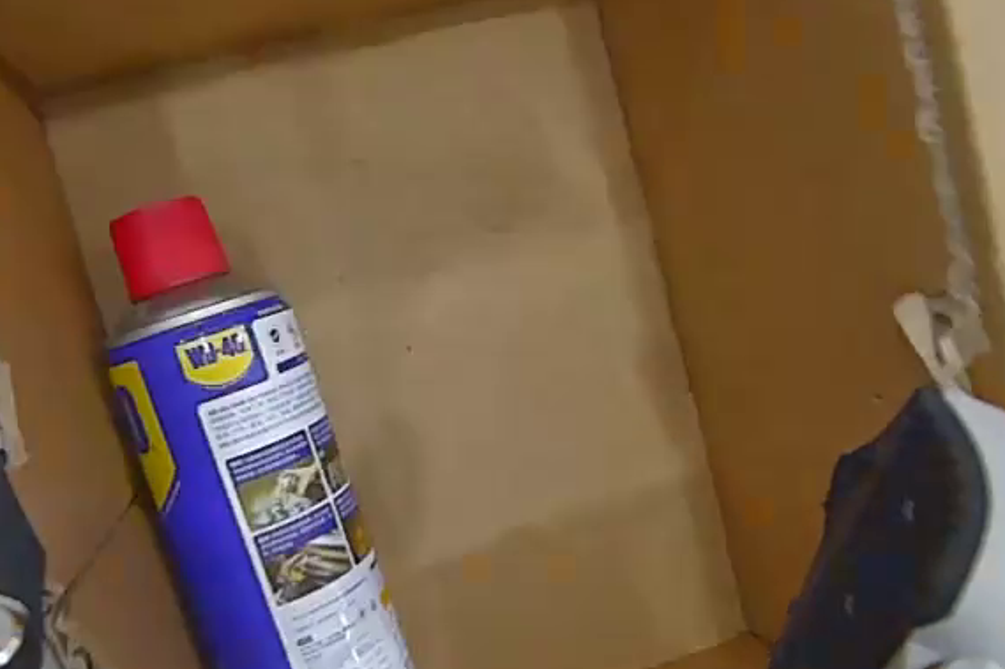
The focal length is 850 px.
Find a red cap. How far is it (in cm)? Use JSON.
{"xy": [172, 249], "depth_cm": 26.9}
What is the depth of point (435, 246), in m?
0.331
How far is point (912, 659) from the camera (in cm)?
7.6
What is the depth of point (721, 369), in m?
0.332
